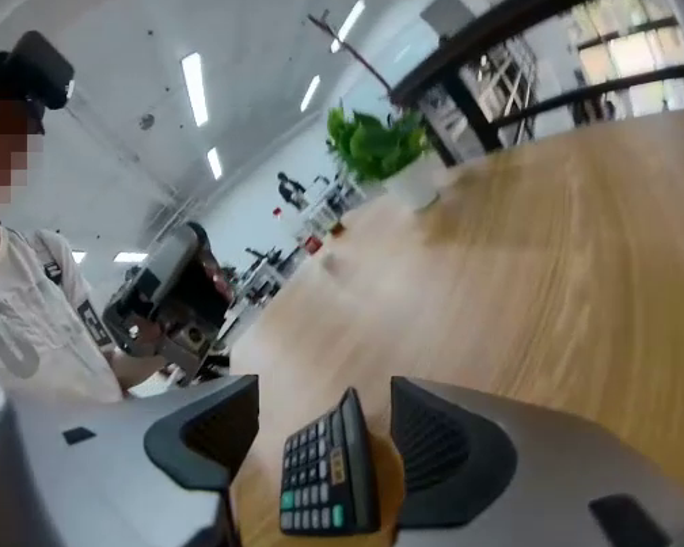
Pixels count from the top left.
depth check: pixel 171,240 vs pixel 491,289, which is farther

It would be pixel 491,289.

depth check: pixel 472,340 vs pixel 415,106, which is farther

It would be pixel 415,106.

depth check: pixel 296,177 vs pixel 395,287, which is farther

It would be pixel 296,177.

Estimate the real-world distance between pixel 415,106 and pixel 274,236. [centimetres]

approx 560.2 cm

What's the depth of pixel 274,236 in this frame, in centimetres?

It's roughly 563.7 cm from the lens.

